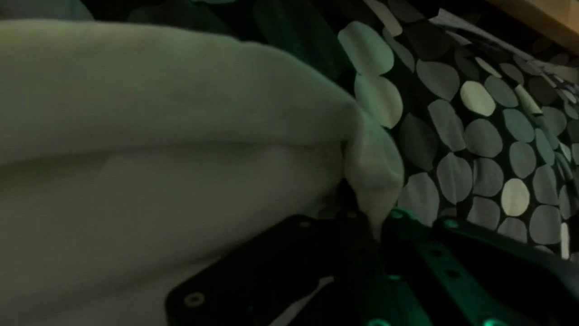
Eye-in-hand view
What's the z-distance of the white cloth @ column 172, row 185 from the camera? The camera depth at the white cloth @ column 172, row 185 is 13.4 cm.
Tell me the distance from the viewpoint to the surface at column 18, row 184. The surface at column 18, row 184 is at a depth of 11.6 cm.
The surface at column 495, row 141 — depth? The range from the camera to the surface at column 495, row 141 is 33.5 cm.
